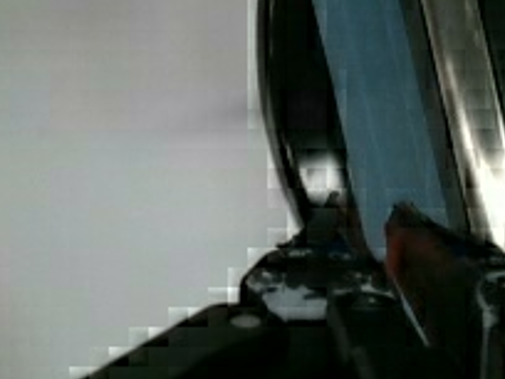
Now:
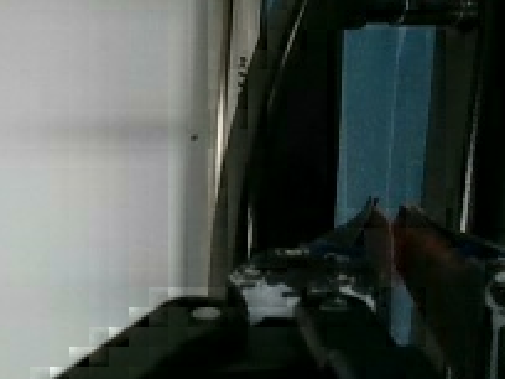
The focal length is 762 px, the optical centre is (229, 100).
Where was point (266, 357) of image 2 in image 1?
on the gripper
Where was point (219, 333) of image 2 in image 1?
on the gripper
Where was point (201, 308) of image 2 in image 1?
on the gripper
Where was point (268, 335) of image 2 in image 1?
on the gripper
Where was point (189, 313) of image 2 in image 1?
on the gripper
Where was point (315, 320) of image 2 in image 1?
on the gripper
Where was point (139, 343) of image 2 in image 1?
on the gripper
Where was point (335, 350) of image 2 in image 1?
on the gripper
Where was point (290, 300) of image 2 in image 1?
on the gripper
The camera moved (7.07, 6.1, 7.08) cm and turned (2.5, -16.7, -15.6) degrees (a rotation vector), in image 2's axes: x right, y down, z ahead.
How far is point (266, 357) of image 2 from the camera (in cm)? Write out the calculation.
In image 1: it moves with the camera, so can't triangulate
Depth ≈ 10.8 cm
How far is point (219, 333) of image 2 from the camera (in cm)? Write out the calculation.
In image 1: it moves with the camera, so can't triangulate
Depth ≈ 10.6 cm
